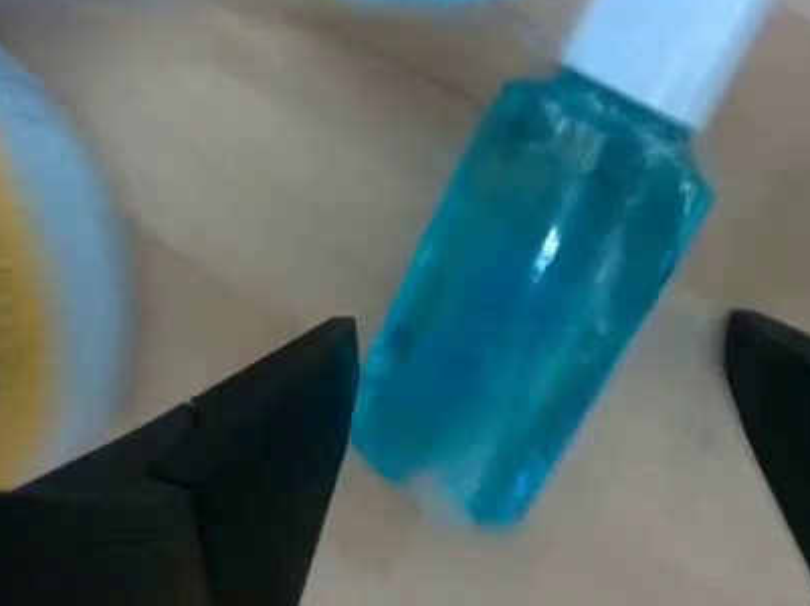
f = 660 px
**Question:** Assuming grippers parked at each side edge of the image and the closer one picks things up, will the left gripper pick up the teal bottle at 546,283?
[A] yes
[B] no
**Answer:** B

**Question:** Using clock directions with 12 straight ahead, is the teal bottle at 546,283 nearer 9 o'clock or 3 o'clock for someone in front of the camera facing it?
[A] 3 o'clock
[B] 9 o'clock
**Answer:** B

